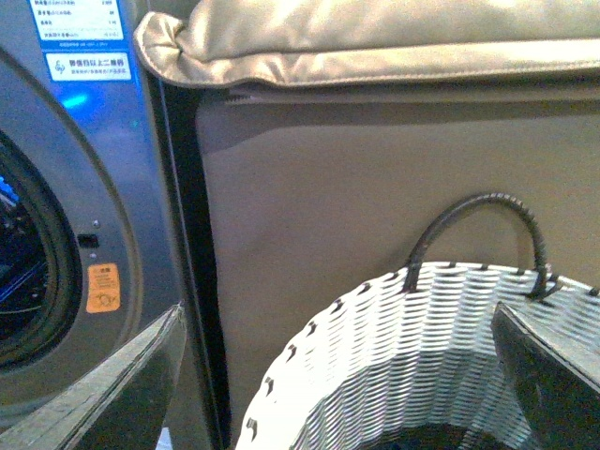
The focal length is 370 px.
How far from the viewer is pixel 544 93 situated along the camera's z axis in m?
0.31

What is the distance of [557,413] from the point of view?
0.243ft

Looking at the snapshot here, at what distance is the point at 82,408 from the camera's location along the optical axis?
0.06 meters

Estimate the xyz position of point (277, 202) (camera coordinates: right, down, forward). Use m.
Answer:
(-0.023, -0.027, 0.366)

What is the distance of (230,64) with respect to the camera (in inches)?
11.39

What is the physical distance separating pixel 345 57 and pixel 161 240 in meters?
0.24

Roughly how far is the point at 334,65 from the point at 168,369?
269 millimetres

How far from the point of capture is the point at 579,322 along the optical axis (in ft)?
1.20

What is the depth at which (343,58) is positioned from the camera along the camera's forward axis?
294 mm

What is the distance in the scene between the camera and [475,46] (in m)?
0.29

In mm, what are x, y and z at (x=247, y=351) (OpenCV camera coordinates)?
(-65, 149, 455)

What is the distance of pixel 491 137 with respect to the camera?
33.5cm

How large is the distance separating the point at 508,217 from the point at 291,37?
0.27m

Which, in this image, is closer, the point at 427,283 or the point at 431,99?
the point at 431,99

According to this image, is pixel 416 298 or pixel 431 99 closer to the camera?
pixel 431 99

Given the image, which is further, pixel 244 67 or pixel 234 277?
pixel 234 277

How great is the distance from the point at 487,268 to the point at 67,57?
1.364 feet
